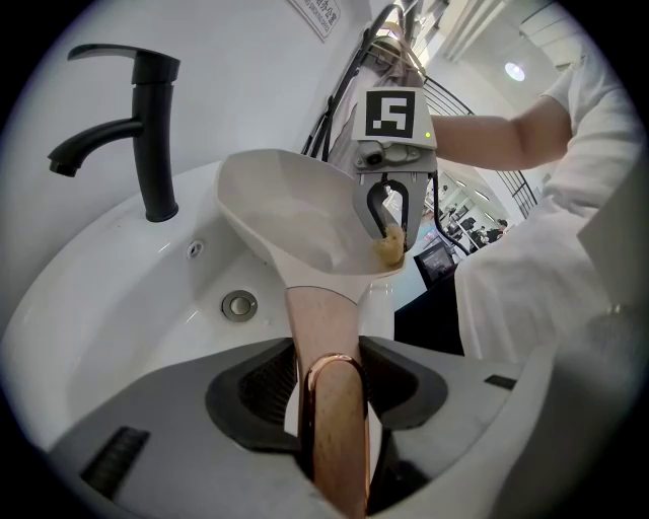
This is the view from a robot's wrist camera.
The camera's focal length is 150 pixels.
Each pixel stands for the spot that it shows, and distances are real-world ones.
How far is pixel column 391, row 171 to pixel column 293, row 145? 45.6 cm
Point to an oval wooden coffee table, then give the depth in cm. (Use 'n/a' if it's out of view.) n/a
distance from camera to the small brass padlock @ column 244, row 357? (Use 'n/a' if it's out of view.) n/a
